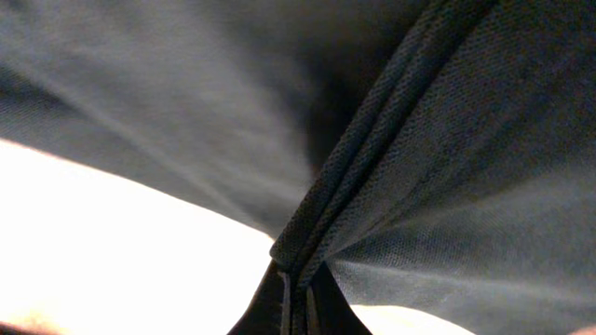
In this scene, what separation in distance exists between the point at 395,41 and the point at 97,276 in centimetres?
20.1

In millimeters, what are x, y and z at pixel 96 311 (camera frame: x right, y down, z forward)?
(-129, 94, 194)

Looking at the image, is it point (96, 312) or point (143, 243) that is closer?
point (143, 243)

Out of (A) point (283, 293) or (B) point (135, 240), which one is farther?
(B) point (135, 240)

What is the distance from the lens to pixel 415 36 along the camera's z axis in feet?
0.26

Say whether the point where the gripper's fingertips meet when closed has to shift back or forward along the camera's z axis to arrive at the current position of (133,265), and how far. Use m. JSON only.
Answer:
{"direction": "forward", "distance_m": 0.078}

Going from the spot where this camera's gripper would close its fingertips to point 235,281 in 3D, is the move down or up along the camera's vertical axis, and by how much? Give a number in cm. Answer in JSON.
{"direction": "down", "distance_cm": 3.3}

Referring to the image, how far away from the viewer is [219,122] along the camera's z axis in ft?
0.35

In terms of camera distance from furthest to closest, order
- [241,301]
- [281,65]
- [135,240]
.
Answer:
[241,301] → [135,240] → [281,65]

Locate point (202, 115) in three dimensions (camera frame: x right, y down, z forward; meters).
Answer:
(-0.032, -0.017, 0.105)

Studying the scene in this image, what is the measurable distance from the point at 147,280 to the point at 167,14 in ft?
0.51

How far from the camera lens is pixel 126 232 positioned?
0.16 m

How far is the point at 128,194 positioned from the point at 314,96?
0.11m

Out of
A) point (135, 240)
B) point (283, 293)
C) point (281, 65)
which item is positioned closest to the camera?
point (283, 293)

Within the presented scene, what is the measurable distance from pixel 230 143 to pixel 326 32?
2.05 inches

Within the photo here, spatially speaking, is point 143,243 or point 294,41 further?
point 143,243

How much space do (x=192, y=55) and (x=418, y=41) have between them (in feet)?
0.21

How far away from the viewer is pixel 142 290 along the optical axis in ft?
0.60

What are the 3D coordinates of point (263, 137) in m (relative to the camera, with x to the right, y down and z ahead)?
(-0.011, -0.010, 0.108)

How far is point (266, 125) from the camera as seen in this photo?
105 millimetres

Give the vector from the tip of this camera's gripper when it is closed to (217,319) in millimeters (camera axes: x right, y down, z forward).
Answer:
(-50, 65, 100)

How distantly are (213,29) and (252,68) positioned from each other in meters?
0.01

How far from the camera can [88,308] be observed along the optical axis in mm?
193

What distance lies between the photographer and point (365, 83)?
0.299ft

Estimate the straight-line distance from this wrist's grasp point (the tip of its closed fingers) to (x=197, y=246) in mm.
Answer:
87

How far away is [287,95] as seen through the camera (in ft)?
0.32

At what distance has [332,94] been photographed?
0.10 metres
